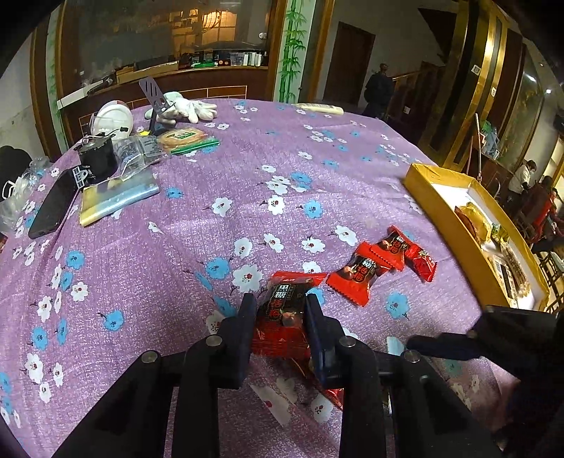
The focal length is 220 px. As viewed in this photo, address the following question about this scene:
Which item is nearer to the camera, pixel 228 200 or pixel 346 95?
pixel 228 200

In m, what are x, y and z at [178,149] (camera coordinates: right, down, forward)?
(-0.146, -0.138, 0.273)

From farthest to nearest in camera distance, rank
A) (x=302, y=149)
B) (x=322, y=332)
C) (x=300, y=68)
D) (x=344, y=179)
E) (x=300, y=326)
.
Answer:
(x=300, y=68), (x=302, y=149), (x=344, y=179), (x=300, y=326), (x=322, y=332)

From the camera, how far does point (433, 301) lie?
0.17m

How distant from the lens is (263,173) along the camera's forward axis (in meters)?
0.26

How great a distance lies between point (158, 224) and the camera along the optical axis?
0.18 m

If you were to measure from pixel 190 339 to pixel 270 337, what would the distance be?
6.0 cm

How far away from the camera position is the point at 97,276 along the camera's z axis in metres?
0.14

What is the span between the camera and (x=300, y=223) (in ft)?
0.69

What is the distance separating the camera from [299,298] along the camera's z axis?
11.8cm

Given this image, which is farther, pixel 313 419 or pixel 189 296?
pixel 189 296

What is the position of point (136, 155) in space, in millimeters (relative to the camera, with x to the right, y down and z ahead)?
(-187, -115, 224)

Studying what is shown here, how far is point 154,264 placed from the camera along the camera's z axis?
0.16 meters

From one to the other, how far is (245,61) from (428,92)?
2984mm

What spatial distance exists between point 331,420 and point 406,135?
124.56 inches

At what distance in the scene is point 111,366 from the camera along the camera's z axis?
0.10 meters

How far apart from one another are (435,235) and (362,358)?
25.5 centimetres
